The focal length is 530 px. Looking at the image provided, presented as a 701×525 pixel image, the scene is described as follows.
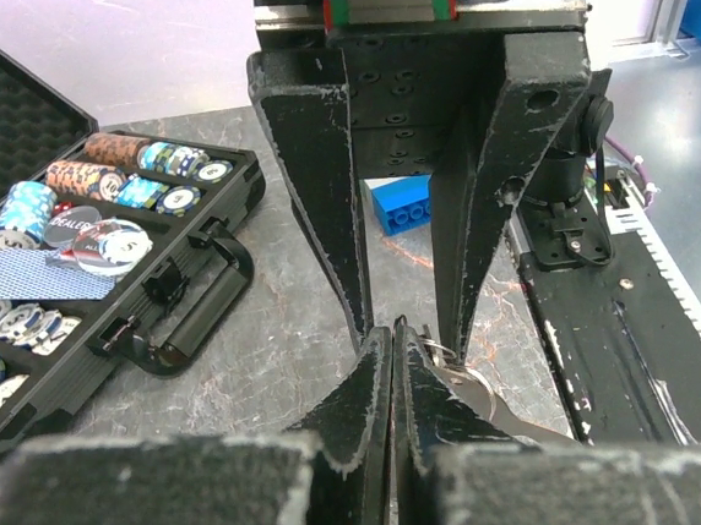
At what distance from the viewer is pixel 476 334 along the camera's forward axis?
42.2 cm

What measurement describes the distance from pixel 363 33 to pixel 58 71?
0.756m

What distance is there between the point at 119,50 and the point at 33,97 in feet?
0.469

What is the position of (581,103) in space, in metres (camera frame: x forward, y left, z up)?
(0.397, -0.179, 0.124)

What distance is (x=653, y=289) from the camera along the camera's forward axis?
420mm

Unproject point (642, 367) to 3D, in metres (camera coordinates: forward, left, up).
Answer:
(0.376, -0.219, -0.079)

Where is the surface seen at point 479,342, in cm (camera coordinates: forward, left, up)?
(41.7, -10.4, -6.4)

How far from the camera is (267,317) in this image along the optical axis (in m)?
0.467

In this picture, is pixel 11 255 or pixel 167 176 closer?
pixel 11 255

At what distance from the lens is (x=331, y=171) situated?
0.139 meters

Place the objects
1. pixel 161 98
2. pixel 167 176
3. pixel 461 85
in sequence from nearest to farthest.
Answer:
pixel 461 85
pixel 167 176
pixel 161 98

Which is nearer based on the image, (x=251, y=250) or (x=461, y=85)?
(x=461, y=85)

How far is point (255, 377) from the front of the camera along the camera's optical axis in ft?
1.399

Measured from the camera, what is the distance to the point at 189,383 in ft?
1.418

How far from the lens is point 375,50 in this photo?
0.122 m

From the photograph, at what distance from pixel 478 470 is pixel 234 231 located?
53.3 centimetres

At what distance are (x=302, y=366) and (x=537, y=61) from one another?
1.132 feet

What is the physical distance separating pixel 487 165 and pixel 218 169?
0.438 meters

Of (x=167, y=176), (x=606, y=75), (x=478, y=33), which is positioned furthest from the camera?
(x=167, y=176)

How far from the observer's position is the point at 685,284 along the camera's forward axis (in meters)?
0.419

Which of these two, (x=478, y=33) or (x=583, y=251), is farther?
(x=583, y=251)

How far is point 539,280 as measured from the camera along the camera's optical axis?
44.7cm

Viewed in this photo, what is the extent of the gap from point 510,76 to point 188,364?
1.271 feet
